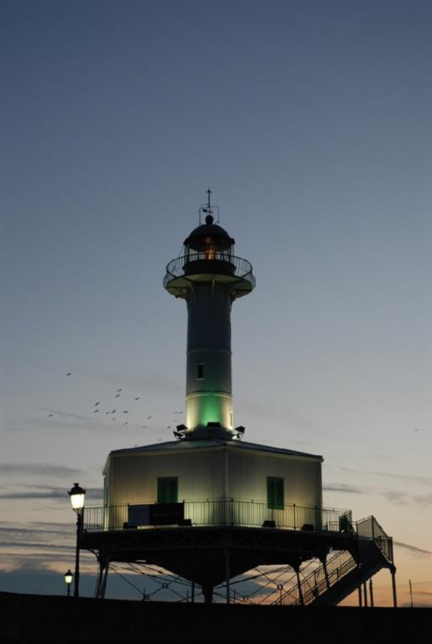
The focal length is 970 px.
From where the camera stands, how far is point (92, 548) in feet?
178

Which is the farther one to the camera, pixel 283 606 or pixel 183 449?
pixel 183 449

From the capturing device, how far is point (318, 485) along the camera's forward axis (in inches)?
2197

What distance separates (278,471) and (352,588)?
7441mm

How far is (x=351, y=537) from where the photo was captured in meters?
53.5

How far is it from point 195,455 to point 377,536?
37.4ft

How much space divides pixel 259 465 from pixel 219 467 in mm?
2621

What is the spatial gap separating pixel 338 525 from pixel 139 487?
1162 centimetres

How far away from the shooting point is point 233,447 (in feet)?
172

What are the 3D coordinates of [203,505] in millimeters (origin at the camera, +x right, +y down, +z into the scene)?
(-656, 9822, 51688)

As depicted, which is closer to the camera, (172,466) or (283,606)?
(283,606)

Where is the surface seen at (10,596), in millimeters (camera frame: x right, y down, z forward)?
(-5531, 7382, 25984)

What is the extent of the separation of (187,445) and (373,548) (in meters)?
11.7

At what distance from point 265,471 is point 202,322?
11063 mm

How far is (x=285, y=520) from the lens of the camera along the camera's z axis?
175ft

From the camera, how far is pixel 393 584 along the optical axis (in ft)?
170

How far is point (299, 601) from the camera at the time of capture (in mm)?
52344

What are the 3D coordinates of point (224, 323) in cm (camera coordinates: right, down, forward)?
(51, 11, 6034)

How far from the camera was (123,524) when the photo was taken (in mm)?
52406

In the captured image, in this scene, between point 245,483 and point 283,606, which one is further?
point 245,483

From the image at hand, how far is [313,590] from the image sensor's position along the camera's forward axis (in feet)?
170
